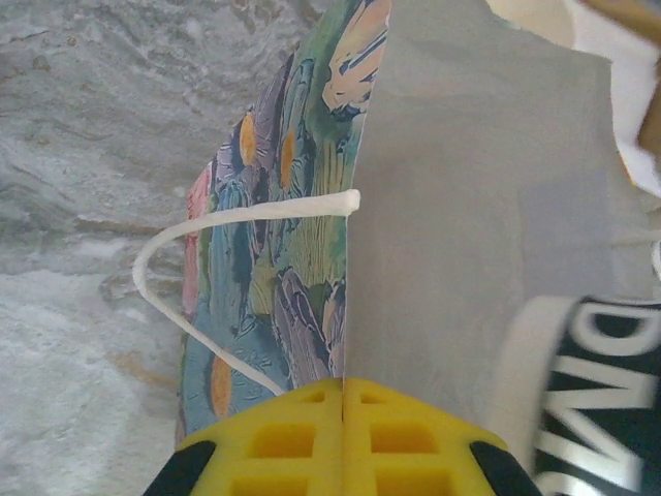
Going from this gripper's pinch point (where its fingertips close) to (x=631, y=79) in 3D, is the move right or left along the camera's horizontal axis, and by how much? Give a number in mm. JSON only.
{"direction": "right", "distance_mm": 369}

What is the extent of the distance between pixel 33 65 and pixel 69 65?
0.03m

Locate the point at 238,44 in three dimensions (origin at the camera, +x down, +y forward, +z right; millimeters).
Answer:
(-209, 413, -100)

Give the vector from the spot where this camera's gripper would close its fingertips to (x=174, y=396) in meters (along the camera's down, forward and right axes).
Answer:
(0.091, 0.250, -0.139)

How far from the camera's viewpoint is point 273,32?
425 millimetres

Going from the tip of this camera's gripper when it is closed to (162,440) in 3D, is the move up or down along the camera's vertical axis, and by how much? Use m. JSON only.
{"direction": "down", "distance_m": 0.125}

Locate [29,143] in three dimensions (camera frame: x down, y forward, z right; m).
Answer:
(-0.092, 0.349, -0.267)

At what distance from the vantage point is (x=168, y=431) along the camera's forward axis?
337 mm

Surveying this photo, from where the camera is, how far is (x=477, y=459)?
58 millimetres

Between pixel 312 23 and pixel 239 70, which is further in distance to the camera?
pixel 312 23

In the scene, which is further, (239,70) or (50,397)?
(239,70)

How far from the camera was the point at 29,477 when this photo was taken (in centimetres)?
30.9

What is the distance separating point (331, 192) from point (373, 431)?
0.04 m

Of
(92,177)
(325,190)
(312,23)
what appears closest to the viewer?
(325,190)

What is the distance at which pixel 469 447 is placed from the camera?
61mm

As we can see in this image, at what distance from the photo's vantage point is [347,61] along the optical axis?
7.6cm

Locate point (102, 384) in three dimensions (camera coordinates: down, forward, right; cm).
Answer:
(11.2, 33.1, -19.2)

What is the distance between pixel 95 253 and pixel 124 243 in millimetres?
24

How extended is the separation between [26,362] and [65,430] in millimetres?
63

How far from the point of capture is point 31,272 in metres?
0.33

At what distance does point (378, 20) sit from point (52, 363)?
0.37m

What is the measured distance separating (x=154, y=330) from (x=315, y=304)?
1.042 feet

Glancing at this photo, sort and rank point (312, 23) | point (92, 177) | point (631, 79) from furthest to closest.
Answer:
point (631, 79), point (312, 23), point (92, 177)

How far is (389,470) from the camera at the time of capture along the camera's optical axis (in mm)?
57

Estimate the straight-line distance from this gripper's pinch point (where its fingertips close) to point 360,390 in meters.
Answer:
0.01

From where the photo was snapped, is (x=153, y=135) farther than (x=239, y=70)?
No

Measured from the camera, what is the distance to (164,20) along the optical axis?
0.40 m
